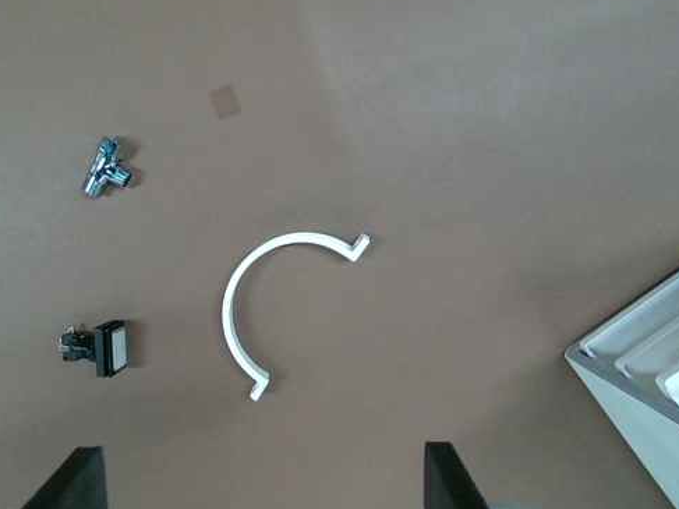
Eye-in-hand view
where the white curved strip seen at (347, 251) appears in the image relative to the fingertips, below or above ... Above.
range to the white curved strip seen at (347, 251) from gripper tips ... 36.9 cm.
